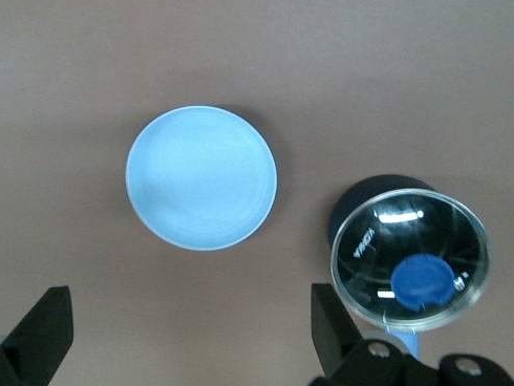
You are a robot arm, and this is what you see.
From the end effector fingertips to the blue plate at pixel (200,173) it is three hundred eighty-four millimetres.
